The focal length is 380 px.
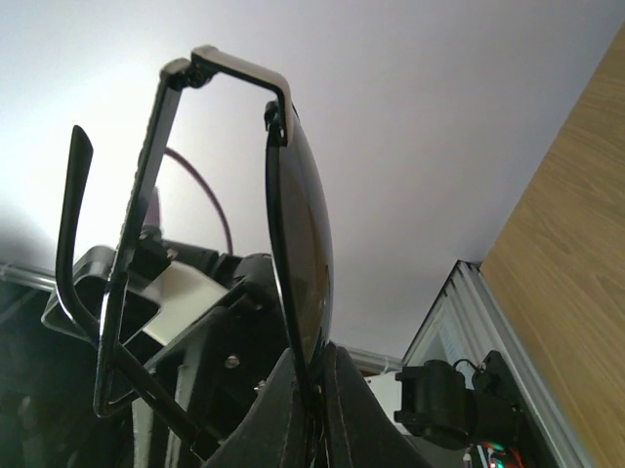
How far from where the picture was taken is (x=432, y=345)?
0.750 meters

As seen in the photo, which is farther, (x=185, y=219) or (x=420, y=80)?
(x=185, y=219)

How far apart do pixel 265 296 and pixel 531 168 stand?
0.576 meters

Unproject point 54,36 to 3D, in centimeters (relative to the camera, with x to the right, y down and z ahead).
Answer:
(-38.7, -29.7, 56.4)

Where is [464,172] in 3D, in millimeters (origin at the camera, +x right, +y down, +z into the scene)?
(249, -105, 630)

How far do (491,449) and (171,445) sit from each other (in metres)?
0.468

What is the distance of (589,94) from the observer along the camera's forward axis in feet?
1.648

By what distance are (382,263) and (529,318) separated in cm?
28.8

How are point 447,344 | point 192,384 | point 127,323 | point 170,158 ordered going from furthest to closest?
point 447,344, point 170,158, point 127,323, point 192,384

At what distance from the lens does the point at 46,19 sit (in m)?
0.553

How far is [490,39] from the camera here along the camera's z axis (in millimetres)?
532

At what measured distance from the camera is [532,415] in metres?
0.441

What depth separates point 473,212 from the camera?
0.666 m

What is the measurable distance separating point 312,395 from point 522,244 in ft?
1.872

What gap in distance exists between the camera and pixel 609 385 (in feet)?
1.197

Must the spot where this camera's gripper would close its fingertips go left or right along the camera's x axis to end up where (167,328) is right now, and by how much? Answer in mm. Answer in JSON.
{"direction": "left", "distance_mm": 81}

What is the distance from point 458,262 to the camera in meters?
0.727

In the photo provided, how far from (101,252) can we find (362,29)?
0.495 metres

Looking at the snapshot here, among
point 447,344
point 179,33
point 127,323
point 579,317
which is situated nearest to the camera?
point 127,323

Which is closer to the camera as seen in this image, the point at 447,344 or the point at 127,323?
the point at 127,323

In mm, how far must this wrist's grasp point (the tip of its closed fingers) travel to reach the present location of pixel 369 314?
732

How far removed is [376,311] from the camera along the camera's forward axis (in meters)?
0.801

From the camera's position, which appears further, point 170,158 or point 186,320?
point 170,158

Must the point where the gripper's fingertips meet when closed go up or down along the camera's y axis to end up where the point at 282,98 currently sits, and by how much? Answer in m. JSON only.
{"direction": "up", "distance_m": 0.060}

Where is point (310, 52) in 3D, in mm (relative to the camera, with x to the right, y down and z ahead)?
(-6, -269, 557)

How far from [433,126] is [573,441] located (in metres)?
0.444

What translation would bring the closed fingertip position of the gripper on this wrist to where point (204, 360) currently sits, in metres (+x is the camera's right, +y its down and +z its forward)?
(-0.051, 0.025, 0.081)
